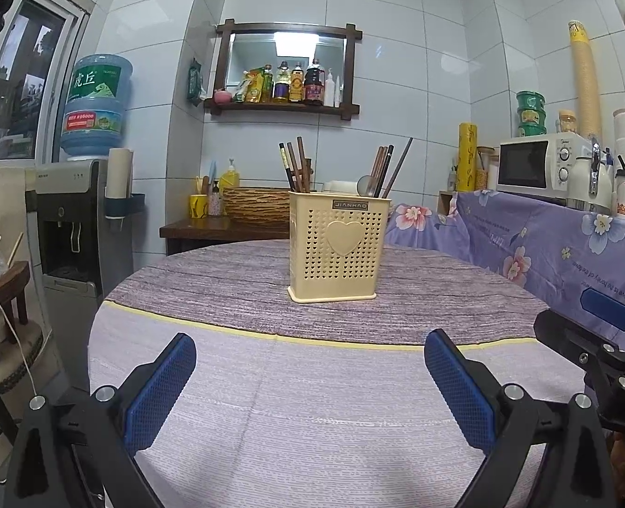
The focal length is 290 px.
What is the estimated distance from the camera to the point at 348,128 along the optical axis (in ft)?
4.392

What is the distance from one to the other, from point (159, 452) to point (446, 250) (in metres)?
1.027

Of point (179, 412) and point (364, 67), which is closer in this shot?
point (179, 412)

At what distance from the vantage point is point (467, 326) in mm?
340

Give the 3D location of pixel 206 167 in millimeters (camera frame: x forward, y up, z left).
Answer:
(1335, 439, 540)

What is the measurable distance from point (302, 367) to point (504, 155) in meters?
1.253

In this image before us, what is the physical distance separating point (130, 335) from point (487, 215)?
1.216 m

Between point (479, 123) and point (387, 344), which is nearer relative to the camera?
point (387, 344)

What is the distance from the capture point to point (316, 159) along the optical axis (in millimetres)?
1368

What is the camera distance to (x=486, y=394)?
6.5 centimetres

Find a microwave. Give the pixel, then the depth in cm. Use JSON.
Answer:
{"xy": [537, 163], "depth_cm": 78.9}

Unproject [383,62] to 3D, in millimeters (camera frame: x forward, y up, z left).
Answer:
(1255, 1034, -386)

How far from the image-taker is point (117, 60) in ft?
2.181

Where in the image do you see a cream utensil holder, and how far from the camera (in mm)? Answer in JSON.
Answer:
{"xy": [333, 251], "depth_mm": 398}

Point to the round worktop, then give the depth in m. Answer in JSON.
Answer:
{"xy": [319, 410], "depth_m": 0.201}

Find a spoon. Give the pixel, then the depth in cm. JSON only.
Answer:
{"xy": [365, 184], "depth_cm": 43.9}

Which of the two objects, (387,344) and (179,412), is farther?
(387,344)

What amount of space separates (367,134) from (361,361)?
4.327ft

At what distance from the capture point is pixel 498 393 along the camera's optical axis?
0.211 feet

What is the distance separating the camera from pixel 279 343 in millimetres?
294

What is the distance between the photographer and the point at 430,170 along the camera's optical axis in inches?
55.71
